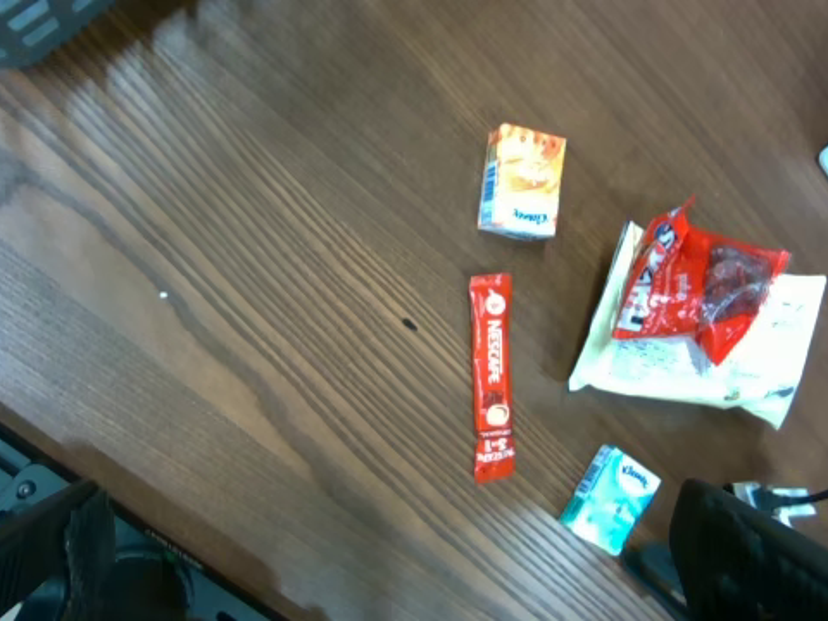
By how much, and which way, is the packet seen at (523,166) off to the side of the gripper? 0.093 metres to the right.
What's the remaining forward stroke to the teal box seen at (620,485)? 0.267 metres.
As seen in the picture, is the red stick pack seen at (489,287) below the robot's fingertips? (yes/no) No.
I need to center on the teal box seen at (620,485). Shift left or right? Right.
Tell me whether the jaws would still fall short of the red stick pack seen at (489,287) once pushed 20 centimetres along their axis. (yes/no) Yes.
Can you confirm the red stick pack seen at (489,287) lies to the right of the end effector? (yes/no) Yes.
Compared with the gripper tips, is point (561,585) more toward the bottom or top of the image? Bottom.
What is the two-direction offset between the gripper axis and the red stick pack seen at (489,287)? 0.071 metres to the right and 0.093 metres down.
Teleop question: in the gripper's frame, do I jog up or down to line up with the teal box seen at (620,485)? Down.
